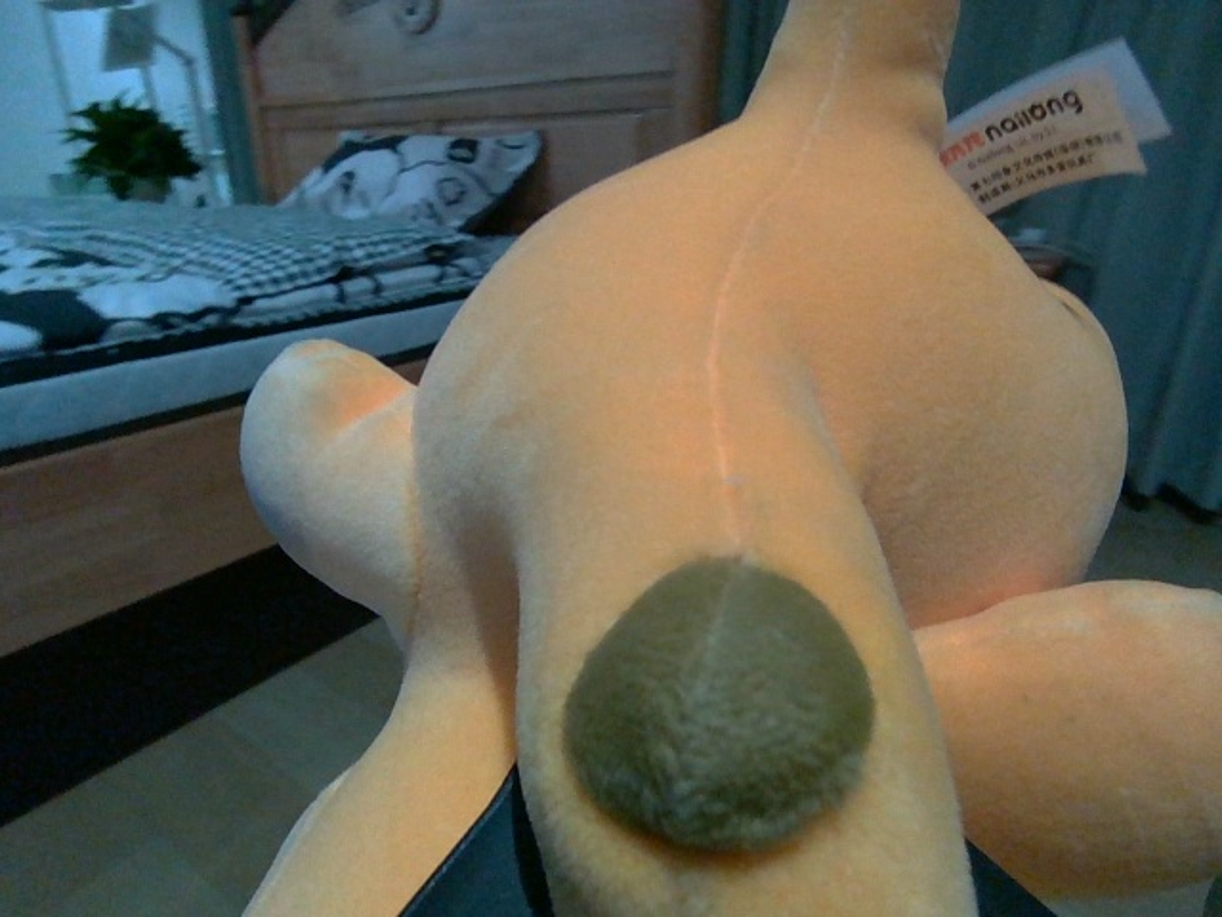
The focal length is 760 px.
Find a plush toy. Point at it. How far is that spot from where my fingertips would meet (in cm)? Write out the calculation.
Where the fingertips would meet: at (670, 637), depth ≈ 10.0 cm
Plush toy: at (764, 419), depth ≈ 7.7 cm
Ahead = object depth - fingertip depth = 7.7 - 10.0 = -2.3 cm
Right of the fingertips ≈ 0.8 cm
Down from the fingertips ≈ -2.7 cm
Total distance = √(ahead² + right² + down²) = √((-2.3)² + 0.8² + (-2.7)²) = 3.6 cm
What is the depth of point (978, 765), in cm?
9.3
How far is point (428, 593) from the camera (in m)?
0.107
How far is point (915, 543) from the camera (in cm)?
10.5
